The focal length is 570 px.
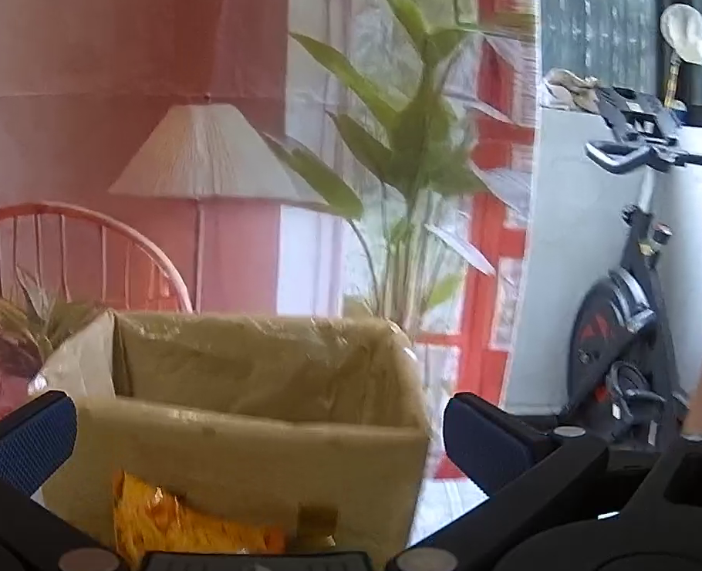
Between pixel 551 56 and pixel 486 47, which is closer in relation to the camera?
pixel 486 47

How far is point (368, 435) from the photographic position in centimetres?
39.9

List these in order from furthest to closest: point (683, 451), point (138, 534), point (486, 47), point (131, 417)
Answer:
point (486, 47) → point (131, 417) → point (138, 534) → point (683, 451)

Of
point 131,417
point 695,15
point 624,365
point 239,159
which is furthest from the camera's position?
point 695,15

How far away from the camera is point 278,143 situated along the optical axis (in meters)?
0.747

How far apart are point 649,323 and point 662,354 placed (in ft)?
0.331

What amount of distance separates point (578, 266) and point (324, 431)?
1.709m

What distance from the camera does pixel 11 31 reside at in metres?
0.599

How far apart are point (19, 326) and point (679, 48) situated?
2.159m

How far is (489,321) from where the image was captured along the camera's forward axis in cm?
93.0

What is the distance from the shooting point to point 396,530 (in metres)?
0.427

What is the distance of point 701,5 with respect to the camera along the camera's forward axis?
1.746 metres

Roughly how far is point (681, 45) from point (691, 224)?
2.350 ft

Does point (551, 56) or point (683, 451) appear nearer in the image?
point (683, 451)

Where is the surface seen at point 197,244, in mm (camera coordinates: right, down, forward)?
(-206, -54, 756)

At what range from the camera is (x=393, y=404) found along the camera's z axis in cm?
50.1

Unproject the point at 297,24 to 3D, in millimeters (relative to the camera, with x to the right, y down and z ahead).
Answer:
(-63, -345, 708)

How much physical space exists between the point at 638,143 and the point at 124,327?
1422 mm

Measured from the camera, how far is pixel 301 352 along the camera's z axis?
587 millimetres

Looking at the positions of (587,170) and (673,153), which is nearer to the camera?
(673,153)

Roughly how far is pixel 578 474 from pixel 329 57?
0.736 m

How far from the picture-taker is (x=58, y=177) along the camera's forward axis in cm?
67.2

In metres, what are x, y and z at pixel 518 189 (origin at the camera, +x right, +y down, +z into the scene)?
(0.270, -0.148, 0.883)
